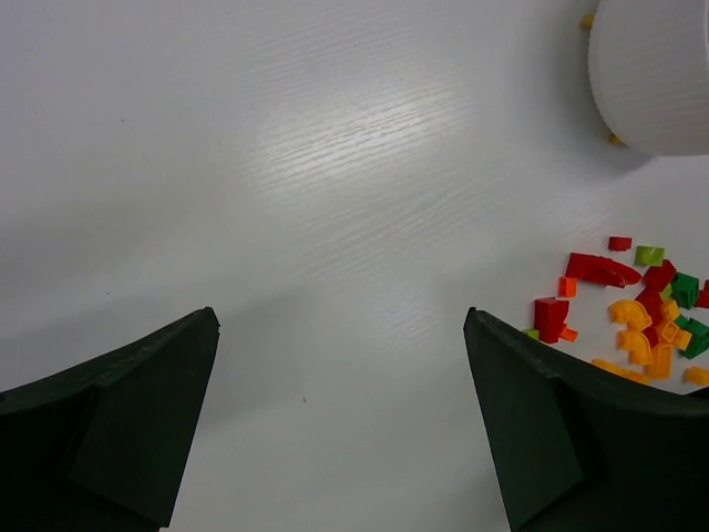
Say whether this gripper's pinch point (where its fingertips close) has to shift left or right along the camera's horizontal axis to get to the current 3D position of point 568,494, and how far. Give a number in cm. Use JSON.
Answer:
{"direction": "right", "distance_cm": 4.5}

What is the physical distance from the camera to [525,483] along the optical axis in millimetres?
99

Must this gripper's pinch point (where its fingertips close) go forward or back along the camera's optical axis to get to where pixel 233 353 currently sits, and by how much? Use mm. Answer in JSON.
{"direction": "forward", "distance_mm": 111}

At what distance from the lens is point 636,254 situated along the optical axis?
1.188 ft

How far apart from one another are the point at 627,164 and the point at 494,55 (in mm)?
148

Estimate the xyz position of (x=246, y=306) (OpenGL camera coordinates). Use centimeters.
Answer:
(-6.7, -2.4, -25.9)

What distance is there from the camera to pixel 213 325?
5.87 inches

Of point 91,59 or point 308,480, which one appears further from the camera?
point 308,480

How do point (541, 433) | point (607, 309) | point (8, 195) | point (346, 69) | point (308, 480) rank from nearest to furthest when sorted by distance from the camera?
1. point (541, 433)
2. point (8, 195)
3. point (346, 69)
4. point (308, 480)
5. point (607, 309)

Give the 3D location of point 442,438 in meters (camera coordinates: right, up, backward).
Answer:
(0.062, -0.128, -0.322)

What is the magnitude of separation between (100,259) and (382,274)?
16.4cm

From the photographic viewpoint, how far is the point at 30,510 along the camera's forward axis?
0.224 feet

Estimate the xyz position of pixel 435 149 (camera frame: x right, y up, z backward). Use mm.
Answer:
(51, 77, -286)

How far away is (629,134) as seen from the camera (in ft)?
0.983

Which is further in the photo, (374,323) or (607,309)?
(607,309)

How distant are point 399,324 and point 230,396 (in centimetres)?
11.7

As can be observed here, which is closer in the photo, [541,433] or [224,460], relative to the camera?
[541,433]

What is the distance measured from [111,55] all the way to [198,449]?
22.4 centimetres

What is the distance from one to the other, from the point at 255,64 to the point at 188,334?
17.6 cm

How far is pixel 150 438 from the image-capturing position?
103 millimetres

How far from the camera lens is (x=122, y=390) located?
9.1cm

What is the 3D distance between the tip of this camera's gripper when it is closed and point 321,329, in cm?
13.1

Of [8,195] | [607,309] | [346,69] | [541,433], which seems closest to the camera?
[541,433]

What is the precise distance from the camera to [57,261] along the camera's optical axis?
0.223m

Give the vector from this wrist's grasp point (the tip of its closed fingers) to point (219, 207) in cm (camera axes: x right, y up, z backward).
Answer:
(-7.2, 5.1, -9.7)

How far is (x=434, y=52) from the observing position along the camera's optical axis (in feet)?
0.907

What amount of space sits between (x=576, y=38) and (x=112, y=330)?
363 mm
